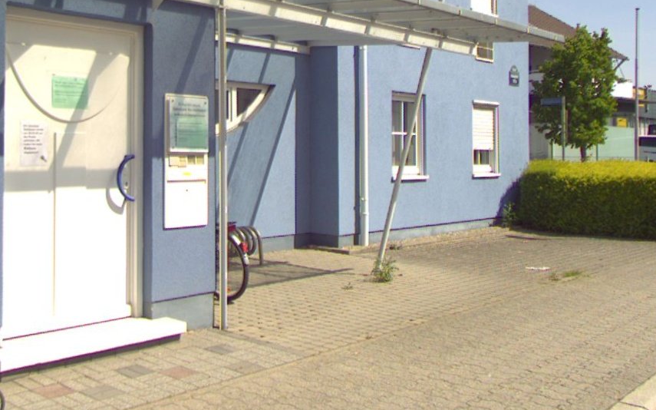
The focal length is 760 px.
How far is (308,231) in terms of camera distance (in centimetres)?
1099

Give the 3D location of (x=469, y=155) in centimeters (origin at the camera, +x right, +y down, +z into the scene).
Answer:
(231, -83, 1351)

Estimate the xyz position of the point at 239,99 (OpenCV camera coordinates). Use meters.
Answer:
(-1.21, -1.38, 10.36)

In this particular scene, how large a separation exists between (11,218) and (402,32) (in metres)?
4.66

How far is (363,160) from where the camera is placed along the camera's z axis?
11.0 meters

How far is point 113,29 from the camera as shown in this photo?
17.6 feet

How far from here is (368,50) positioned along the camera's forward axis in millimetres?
10969

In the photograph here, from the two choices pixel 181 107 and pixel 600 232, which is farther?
pixel 600 232

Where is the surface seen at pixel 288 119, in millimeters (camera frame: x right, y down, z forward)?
(-557, -1138, 10538)

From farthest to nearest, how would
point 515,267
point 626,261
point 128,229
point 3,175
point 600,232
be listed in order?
point 600,232 > point 626,261 > point 515,267 > point 128,229 > point 3,175

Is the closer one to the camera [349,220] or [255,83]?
[255,83]

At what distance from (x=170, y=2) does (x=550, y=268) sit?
5.94m

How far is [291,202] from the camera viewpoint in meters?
10.6

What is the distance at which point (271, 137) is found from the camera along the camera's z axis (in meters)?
10.3

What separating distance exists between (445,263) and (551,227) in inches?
212

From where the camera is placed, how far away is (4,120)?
448 cm

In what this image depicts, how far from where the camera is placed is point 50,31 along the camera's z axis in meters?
4.93

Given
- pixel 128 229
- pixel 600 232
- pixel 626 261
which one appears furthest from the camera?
pixel 600 232

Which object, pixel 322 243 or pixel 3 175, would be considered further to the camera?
pixel 322 243

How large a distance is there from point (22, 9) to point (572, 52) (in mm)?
25940

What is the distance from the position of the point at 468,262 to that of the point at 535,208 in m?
5.90

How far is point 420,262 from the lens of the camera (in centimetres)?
978

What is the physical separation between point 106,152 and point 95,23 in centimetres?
90
